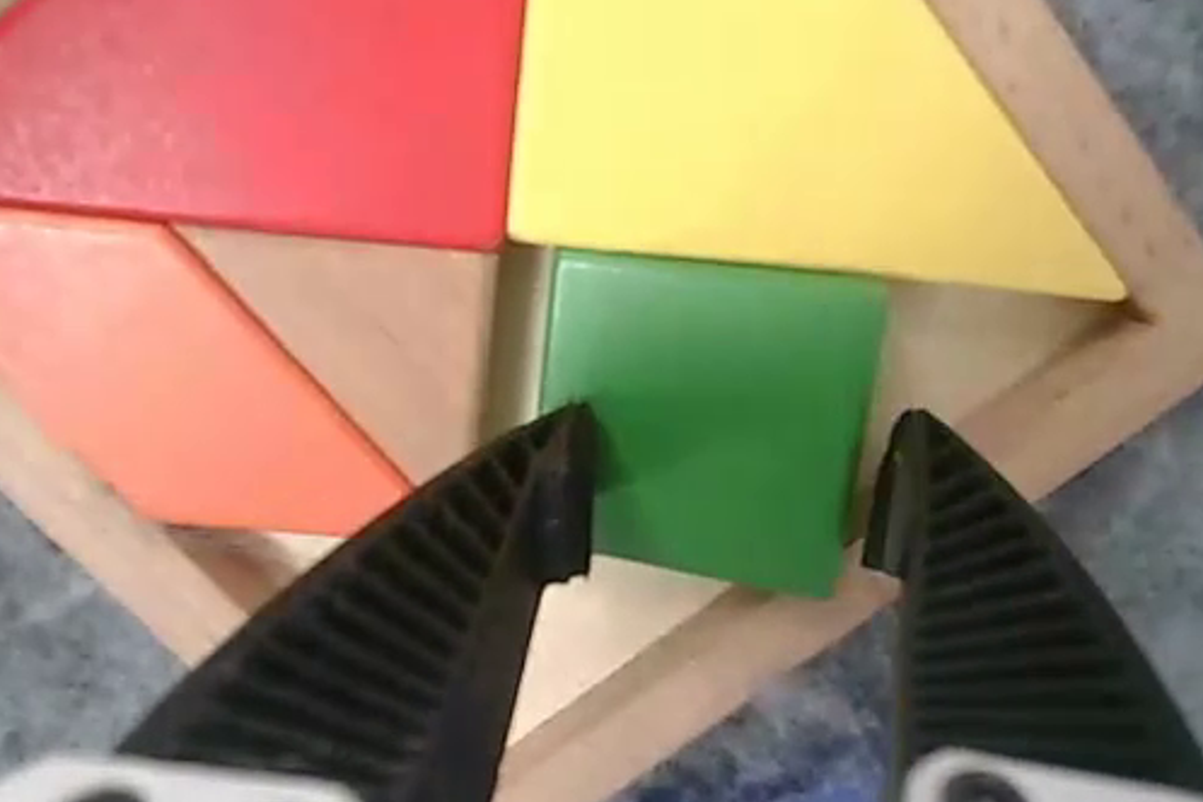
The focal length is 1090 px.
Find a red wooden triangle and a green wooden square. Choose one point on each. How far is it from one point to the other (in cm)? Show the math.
Red wooden triangle: at (281, 6), depth ≈ 11.2 cm
Green wooden square: at (718, 409), depth ≈ 12.1 cm
Difference across the image ≈ 6.2 cm
Depth difference = 12.1 − 11.2 = 0.9 cm
Total distance = √(difference across the image² + depth difference²) = √(6.2² + 0.9²) = 6.3 cm
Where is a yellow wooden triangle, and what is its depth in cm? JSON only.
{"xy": [737, 51], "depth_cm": 11.4}
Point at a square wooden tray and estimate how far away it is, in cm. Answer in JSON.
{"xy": [1008, 51], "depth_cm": 11.6}
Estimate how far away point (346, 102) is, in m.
0.114
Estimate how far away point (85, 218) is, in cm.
11.7
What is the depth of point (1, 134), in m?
0.115
